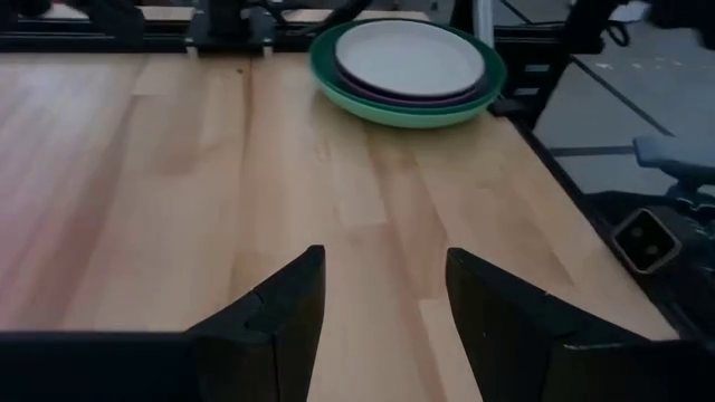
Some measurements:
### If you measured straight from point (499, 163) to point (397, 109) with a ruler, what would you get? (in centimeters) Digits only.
13.3

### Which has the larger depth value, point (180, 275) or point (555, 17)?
point (555, 17)

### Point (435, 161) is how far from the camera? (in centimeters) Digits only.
40.5

